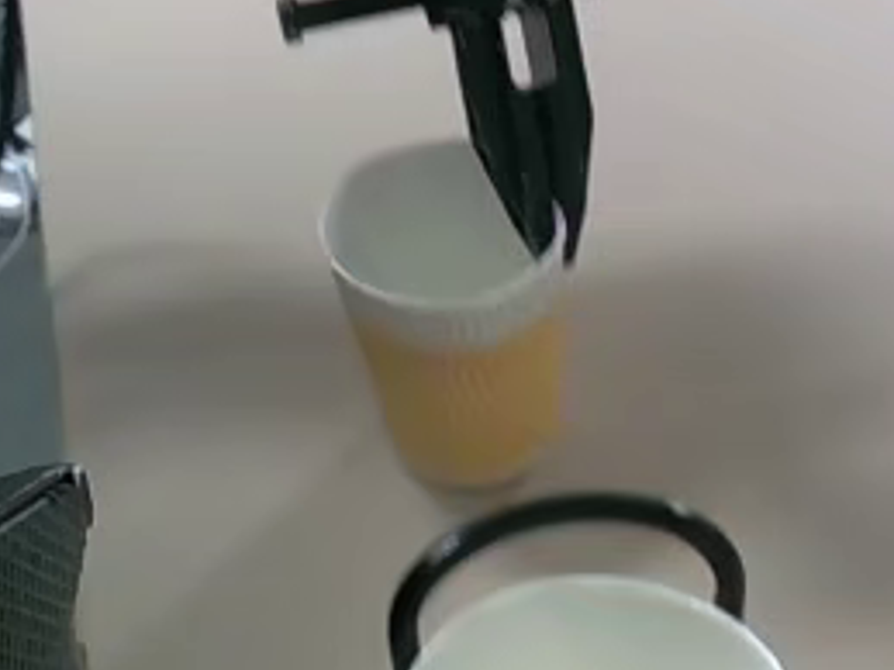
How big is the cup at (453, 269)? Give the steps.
Real span ~ 10.4 cm
Edge pixels: (413, 146), (522, 474)
Span in pixels = sqrt((522 - 413)**2 + (474 - 146)**2) = 346 px
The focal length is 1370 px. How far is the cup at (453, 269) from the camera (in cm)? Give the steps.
Distance = focal length * real span / span in pixels = 1370 * 10.4 / 346 = 41.2 cm
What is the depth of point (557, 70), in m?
0.350
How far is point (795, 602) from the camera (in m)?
0.378
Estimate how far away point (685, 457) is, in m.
0.419
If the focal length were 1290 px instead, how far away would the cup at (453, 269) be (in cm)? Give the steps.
Distance = focal length * real span / span in pixels = 1290 * 10.4 / 346 = 38.8 cm
